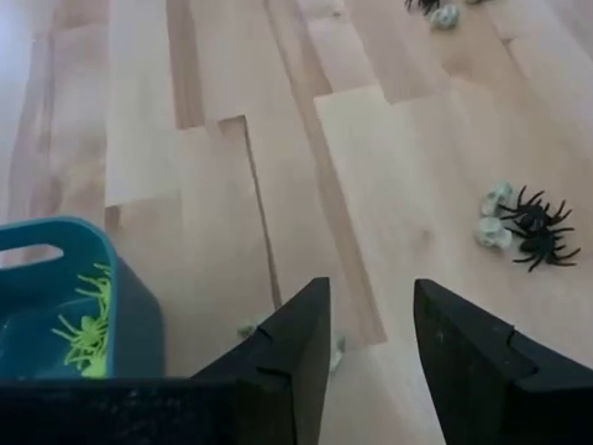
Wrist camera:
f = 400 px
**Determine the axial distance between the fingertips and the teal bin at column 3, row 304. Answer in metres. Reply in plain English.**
Looking down the gripper's axis, the fingertips are behind the teal bin at column 3, row 304 by 0.062 metres.

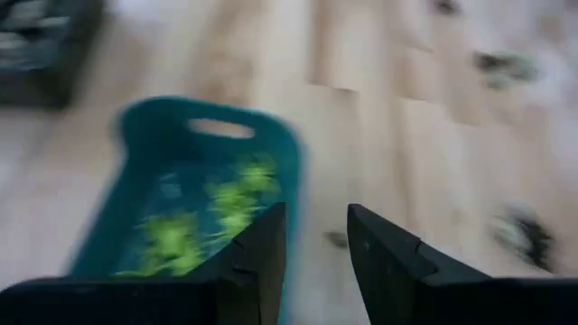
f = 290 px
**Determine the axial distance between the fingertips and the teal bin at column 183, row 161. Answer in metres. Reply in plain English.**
Looking down the gripper's axis, the fingertips are behind the teal bin at column 183, row 161 by 0.088 metres.

